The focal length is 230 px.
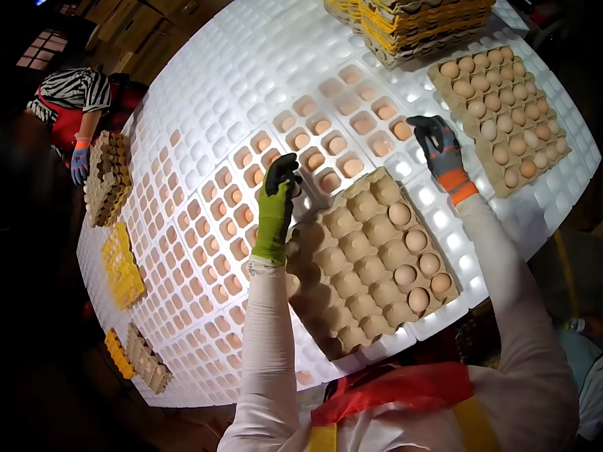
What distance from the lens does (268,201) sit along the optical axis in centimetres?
35.2

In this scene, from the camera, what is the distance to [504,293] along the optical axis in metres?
0.242

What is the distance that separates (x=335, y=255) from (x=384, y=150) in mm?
239

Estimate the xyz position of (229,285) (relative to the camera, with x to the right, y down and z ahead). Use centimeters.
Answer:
(-18.5, 15.3, 56.2)

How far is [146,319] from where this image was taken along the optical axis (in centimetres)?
72.4

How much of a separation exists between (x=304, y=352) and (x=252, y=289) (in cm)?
27.4

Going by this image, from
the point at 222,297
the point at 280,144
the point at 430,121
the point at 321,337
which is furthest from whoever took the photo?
the point at 222,297

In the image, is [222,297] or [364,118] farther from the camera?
[222,297]

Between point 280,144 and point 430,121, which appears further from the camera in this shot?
point 280,144

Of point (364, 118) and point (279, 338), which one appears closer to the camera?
point (279, 338)

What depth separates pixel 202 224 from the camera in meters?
0.572

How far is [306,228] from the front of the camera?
0.429 m

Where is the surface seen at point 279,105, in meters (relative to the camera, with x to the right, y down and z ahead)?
(-0.055, -0.276, 0.478)

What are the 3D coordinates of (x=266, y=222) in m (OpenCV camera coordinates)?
(-0.053, -0.006, 0.350)

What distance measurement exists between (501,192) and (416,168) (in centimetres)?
18.7

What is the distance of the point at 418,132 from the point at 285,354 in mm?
420

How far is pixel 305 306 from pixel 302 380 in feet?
0.868

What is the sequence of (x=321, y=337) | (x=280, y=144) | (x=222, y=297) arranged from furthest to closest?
(x=222, y=297), (x=280, y=144), (x=321, y=337)

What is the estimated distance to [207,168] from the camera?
553mm

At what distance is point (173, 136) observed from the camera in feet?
1.999

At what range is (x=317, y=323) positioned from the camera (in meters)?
0.422

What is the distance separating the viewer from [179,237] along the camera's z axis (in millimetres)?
601

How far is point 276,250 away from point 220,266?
30.4 centimetres
